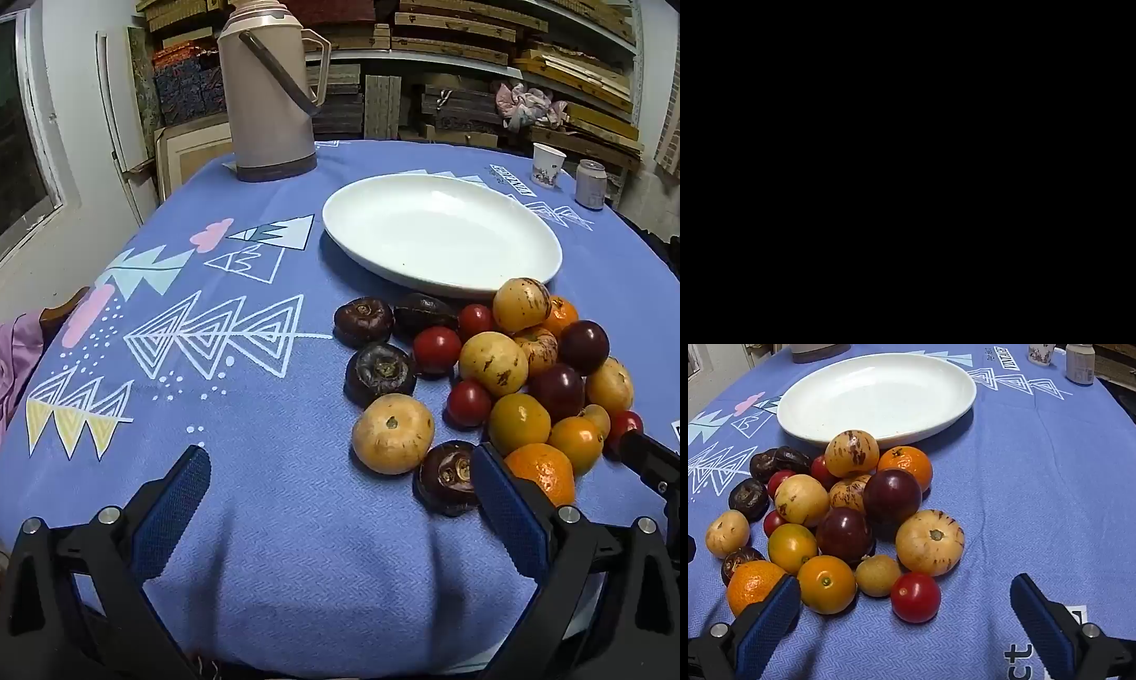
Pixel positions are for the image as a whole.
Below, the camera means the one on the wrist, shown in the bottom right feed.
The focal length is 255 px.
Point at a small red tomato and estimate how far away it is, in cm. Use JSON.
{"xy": [916, 597], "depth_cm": 13.5}
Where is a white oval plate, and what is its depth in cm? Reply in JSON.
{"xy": [945, 369], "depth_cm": 33.8}
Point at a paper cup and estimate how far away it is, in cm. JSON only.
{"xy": [1042, 345], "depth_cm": 41.0}
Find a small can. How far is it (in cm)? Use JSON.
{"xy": [1080, 360], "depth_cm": 35.0}
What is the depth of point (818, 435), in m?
0.277
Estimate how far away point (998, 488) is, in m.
0.220
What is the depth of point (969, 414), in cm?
30.4
